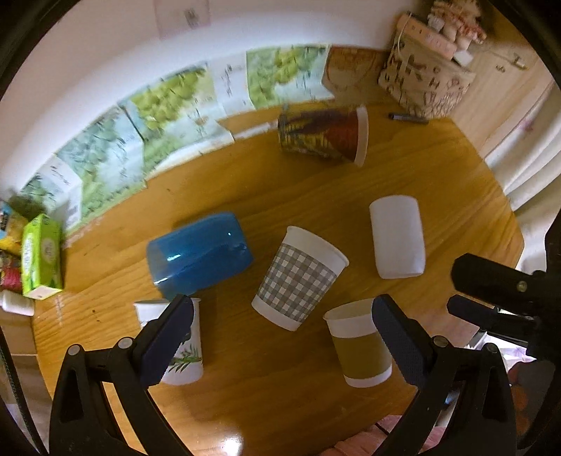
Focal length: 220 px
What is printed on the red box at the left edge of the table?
The box at the left edge of the table is green, not red.
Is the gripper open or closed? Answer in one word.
Open
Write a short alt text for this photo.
Several cup-like objects lie on a wooden table beneath a black gripper.
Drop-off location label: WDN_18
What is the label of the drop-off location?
WDN_18
The grey checked cup at pixel (298, 276) is it farther from camera than the patterned bag at pixel (427, 81)?
No.
The grey checked cup at pixel (298, 276) and the patterned bag at pixel (427, 81): distance? (in mm)
430
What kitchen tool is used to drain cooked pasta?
A colander
Tell me if the point at (398, 180) is nearer to the camera than 680 millimetres.
Yes.
